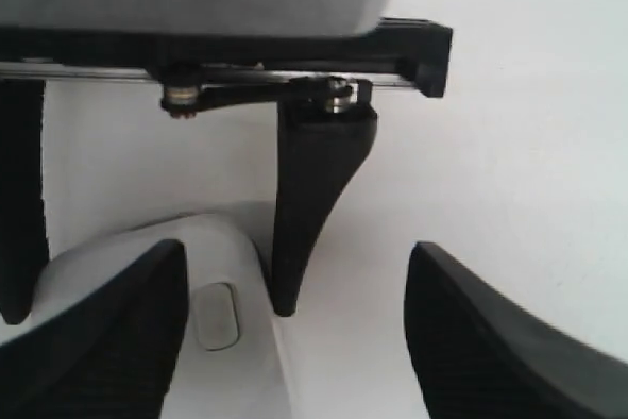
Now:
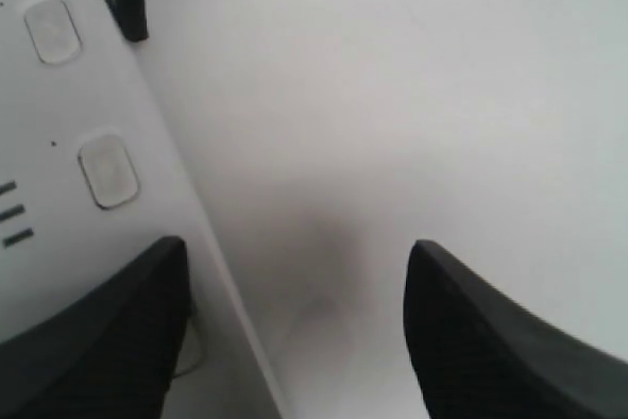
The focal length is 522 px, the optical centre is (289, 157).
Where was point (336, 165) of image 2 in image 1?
out of view
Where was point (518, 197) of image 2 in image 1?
out of view
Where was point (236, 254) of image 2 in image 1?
out of view
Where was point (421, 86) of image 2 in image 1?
hidden
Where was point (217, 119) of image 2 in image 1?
[337, 410]
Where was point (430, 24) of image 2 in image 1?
hidden
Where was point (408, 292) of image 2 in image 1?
on the gripper
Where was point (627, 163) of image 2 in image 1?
out of view
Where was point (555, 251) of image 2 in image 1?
out of view
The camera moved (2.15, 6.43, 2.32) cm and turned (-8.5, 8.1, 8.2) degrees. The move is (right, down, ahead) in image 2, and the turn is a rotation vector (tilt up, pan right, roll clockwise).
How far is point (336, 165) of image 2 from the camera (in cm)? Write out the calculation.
Match in image 1: out of view, so can't triangulate
Depth by eye ~ 15.3 cm
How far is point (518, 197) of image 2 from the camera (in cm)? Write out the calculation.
Match in image 1: out of view, so can't triangulate
Depth by eye ~ 15.4 cm
